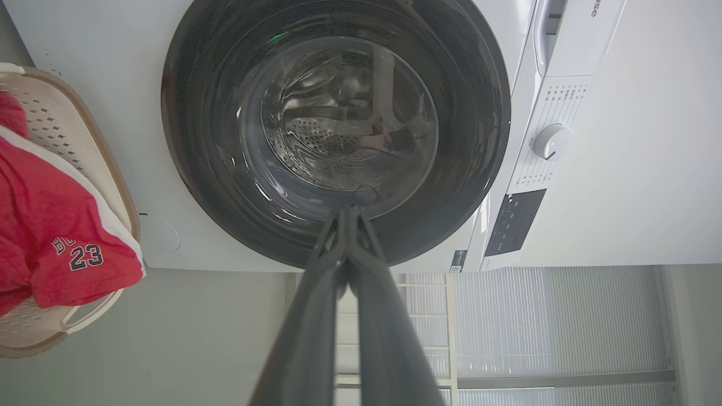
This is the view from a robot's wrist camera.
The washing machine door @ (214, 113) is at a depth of 38.7 centimeters.
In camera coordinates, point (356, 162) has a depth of 50.0 centimeters.
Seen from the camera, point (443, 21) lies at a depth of 32.0 centimeters.
